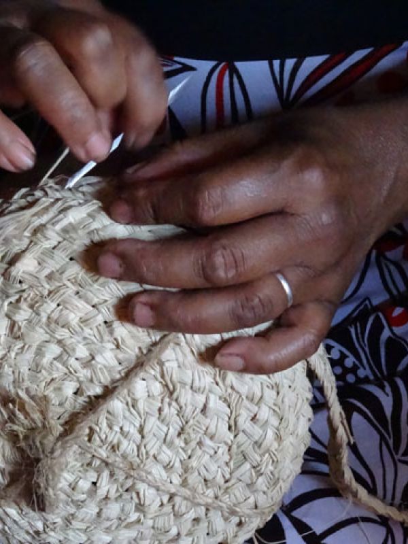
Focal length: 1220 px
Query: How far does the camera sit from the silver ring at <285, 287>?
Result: about 59.9 cm
